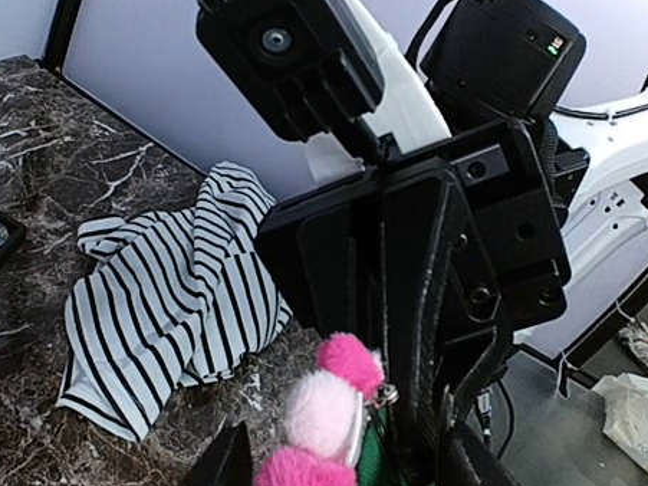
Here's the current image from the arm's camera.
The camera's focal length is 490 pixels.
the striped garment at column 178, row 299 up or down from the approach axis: down
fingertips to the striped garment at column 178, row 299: 398 millimetres
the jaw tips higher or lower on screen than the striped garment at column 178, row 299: lower
